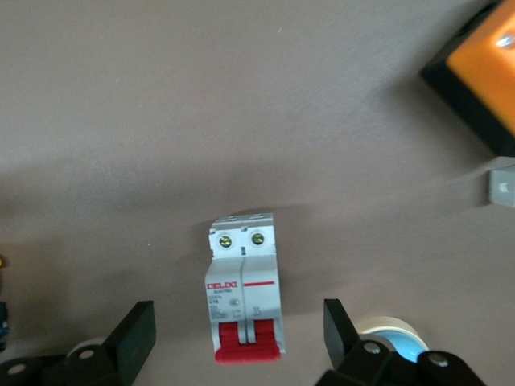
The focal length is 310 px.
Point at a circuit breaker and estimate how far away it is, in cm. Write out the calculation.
Location: (245, 293)
Opposite edges: (206, 292), (280, 286)
Apparent size = sqrt((280 - 206)^2 + (292 - 286)^2) = 74 px
Real size ≈ 3.7 cm
Depth = focal length * real size / apparent size = 310 * 3.7 / 74 = 15.5 cm
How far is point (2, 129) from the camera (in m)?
0.21
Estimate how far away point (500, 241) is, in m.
0.21
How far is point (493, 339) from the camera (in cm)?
22.0
